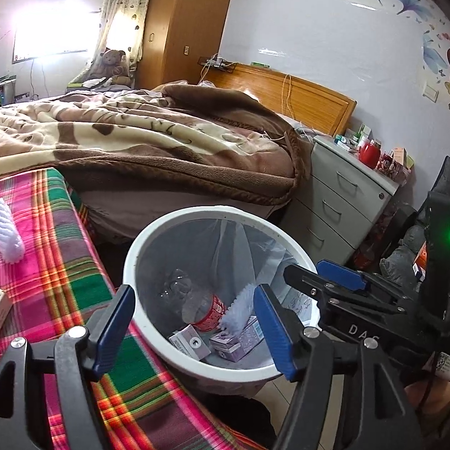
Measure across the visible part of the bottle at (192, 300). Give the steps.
Physical size ~ 5.1 cm
Edge pixels: (181, 317), (203, 287)
Size in pixels = sqrt((203 - 181)**2 + (317 - 287)**2) = 37 px
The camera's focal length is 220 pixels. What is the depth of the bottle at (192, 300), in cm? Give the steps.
Depth = focal length * physical size / size in pixels = 220 * 5.1 / 37 = 30.3 cm
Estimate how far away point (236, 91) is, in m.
0.903
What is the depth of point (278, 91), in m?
1.146
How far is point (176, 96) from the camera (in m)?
0.997
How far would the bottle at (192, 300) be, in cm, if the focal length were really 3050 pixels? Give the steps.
Depth = focal length * physical size / size in pixels = 3050 * 5.1 / 37 = 420.4 cm
